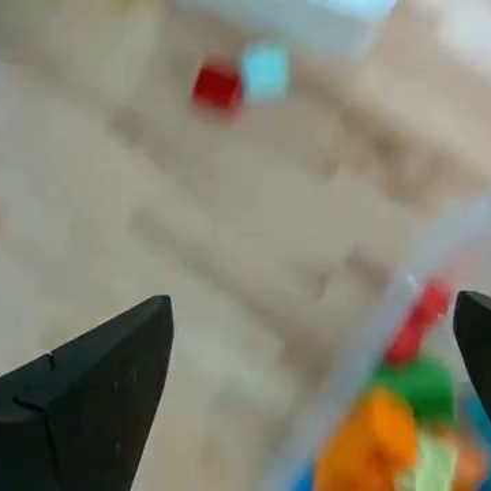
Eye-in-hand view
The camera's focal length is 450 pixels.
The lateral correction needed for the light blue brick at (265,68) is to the left.
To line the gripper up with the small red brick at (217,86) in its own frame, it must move 4.9 cm up.
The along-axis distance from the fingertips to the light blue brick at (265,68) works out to 26.5 cm.
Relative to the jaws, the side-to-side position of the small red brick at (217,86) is 6.1 cm left.
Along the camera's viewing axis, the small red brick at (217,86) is 33.4 cm out.
